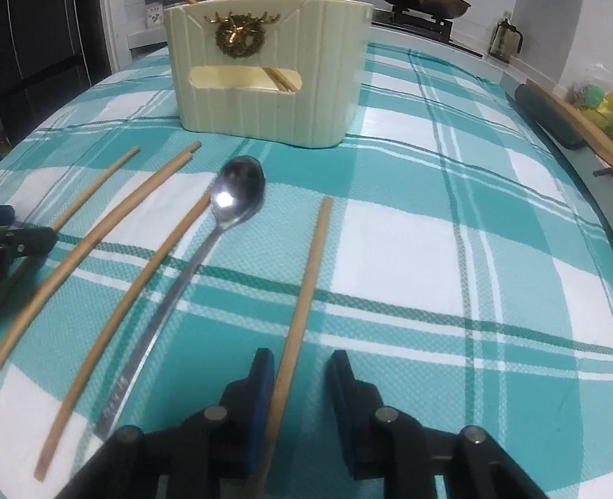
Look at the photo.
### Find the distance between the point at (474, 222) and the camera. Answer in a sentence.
The point at (474, 222) sits 19.3 centimeters from the camera.

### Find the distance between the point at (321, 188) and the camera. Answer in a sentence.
The point at (321, 188) sits 19.9 centimeters from the camera.

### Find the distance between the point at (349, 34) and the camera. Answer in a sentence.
The point at (349, 34) sits 16.4 centimeters from the camera.

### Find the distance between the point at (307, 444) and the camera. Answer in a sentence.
The point at (307, 444) sits 9.9 centimeters from the camera.

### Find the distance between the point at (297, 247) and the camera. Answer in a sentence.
The point at (297, 247) sits 16.5 centimeters from the camera.

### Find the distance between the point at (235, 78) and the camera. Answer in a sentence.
The point at (235, 78) sits 20.0 centimeters from the camera.

